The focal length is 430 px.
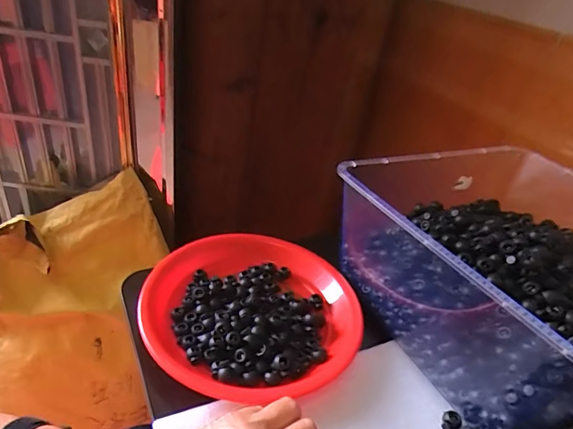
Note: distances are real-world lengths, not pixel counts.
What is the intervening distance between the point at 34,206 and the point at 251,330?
68.4 centimetres

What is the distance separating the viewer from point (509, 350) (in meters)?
0.391

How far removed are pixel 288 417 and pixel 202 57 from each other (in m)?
0.695

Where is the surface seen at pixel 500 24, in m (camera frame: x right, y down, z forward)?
(0.372, -0.333, 0.778)

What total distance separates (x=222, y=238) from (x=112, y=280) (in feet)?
1.362

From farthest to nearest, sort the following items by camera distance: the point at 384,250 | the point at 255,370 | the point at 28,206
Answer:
the point at 28,206, the point at 384,250, the point at 255,370

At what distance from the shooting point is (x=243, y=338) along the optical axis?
0.405 m

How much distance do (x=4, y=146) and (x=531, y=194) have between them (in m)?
0.906

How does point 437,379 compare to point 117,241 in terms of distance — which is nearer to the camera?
point 437,379

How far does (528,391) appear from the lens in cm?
36.0

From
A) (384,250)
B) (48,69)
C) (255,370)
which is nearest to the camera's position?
(255,370)

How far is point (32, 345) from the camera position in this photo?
0.802 metres

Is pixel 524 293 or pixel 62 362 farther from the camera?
pixel 62 362

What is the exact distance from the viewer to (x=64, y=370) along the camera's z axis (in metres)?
0.828

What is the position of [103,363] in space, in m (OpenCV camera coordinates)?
(-0.371, 0.301, 0.834)

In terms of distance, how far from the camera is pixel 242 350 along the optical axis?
1.305 feet

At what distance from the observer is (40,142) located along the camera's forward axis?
2.558ft

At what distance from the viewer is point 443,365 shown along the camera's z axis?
404mm

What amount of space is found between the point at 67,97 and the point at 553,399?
0.891 m

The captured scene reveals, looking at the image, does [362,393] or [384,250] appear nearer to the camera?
[362,393]

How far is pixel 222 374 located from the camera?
0.381 m

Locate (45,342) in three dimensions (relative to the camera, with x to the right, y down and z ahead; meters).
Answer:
(-0.476, 0.254, 0.807)

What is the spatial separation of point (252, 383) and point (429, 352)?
170 mm
